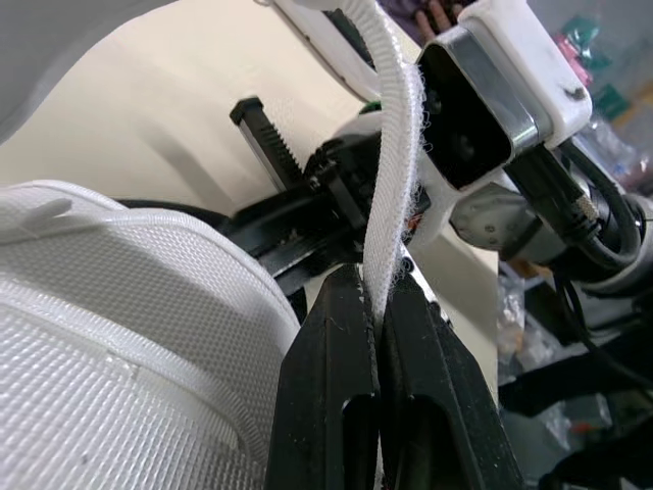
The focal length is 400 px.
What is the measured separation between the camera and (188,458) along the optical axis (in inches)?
2.80

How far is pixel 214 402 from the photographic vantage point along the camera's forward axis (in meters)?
0.08

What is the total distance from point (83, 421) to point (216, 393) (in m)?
0.02

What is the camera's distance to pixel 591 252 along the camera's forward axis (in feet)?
0.43

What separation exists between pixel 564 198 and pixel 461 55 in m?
0.05

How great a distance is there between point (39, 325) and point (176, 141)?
0.482 feet

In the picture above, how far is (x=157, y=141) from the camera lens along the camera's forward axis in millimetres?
195

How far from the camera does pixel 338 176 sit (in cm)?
13.9

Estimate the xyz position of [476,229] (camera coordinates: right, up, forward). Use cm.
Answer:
(9.0, 1.0, 24.1)

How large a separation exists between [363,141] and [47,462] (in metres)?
0.12

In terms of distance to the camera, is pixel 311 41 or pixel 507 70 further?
pixel 311 41

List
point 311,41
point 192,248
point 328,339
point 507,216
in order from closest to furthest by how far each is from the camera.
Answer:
point 328,339 < point 192,248 < point 507,216 < point 311,41

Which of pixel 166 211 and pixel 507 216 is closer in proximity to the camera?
pixel 166 211

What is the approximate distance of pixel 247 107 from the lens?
17.3 cm

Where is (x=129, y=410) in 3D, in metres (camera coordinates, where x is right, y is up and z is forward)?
(-0.035, -0.029, 0.070)

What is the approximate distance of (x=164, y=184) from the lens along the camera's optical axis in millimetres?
184

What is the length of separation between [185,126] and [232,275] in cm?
13.7

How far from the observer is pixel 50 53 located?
71 mm

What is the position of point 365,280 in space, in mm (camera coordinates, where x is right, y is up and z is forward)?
(8, -7, 81)

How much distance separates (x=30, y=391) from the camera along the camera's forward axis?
6.4 centimetres

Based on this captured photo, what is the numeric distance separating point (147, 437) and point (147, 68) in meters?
0.21

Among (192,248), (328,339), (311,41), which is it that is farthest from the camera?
(311,41)

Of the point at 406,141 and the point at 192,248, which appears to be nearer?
the point at 406,141
